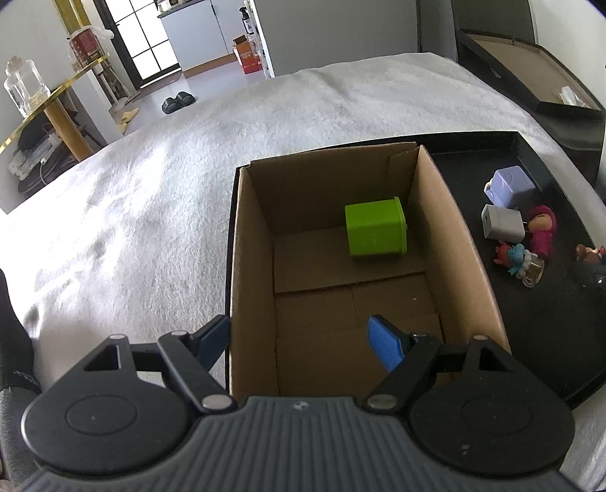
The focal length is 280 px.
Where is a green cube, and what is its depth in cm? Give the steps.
Pixel: (375, 230)
Edges: (347, 232), (406, 224)
Apparent size = √((406 − 347)² + (232 − 224)²) = 60 px
True size ≈ 4.6 cm
Depth = focal length × true size / apparent size = 280 × 4.6 / 60 = 21.5 cm
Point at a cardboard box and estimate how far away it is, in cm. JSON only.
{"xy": [250, 265], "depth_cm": 18.0}
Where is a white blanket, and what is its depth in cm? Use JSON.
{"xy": [151, 208], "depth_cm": 36.6}
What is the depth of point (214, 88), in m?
1.70
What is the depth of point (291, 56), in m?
1.20
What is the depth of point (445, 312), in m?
0.18
